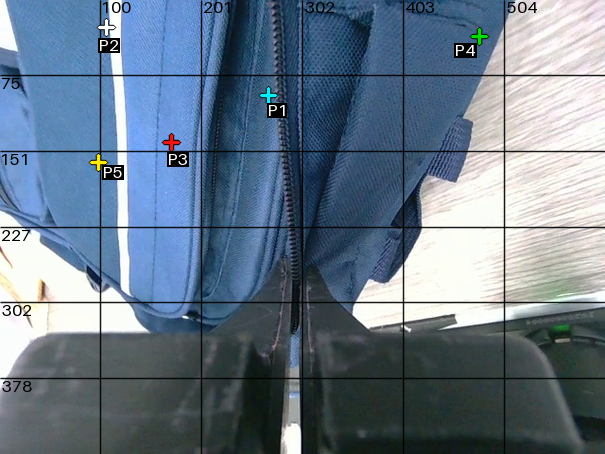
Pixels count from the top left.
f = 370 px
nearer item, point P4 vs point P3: point P4
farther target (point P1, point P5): point P5
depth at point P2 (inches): 6.1
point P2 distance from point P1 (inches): 3.2
